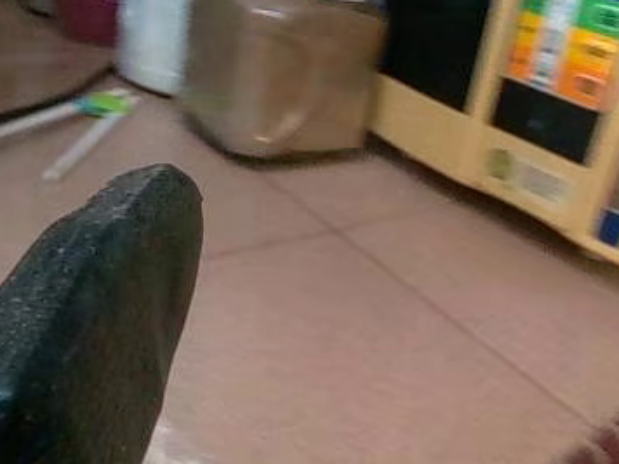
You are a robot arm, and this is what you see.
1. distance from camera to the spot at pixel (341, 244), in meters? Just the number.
0.388
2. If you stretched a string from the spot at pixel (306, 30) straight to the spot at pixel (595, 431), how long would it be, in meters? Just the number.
0.267
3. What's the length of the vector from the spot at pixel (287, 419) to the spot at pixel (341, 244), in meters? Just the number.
0.137
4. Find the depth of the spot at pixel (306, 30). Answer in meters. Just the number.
0.412
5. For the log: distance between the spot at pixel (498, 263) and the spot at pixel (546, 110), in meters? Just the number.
0.091
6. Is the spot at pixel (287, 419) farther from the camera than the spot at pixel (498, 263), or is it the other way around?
spot at pixel (498, 263)
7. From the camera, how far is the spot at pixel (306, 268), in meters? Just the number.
0.361
